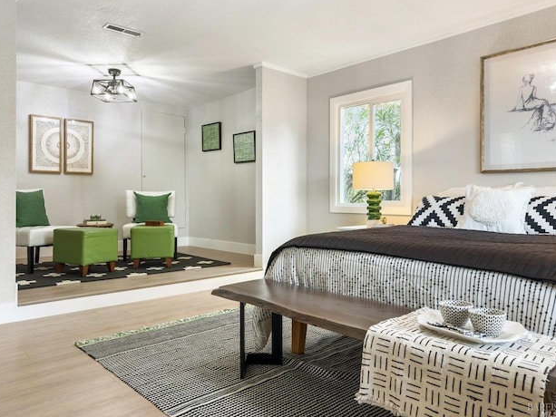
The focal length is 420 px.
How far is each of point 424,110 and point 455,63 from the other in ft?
1.59

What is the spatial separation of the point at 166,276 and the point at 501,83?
3.50 m

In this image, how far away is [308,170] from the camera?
5.22 m

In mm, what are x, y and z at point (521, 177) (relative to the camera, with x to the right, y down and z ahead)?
(1977, -255, 3424)

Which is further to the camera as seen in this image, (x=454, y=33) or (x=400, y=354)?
(x=454, y=33)

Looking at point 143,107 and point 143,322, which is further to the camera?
point 143,107

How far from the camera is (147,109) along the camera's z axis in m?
6.57

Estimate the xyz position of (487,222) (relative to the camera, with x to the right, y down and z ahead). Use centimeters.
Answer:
(140, 9, 281)

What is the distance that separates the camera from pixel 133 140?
6433mm

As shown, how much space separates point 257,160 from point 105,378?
3151 mm

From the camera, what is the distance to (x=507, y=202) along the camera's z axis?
2.80 m

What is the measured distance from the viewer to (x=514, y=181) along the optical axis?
3.45 m

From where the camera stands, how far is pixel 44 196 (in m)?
5.62

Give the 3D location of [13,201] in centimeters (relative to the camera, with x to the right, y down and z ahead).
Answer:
(-191, -5, 303)

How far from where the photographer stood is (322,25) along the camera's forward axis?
147 inches

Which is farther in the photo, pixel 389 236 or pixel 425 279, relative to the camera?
pixel 389 236

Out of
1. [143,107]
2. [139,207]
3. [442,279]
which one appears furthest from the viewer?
[143,107]

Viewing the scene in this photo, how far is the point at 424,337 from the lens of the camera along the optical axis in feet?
4.23

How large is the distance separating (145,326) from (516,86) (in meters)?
3.43

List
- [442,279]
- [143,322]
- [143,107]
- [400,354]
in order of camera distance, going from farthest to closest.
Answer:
[143,107] > [143,322] > [442,279] > [400,354]

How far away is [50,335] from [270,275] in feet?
5.00

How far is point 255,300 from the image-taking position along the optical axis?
1.89m

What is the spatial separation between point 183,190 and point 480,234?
17.5 ft
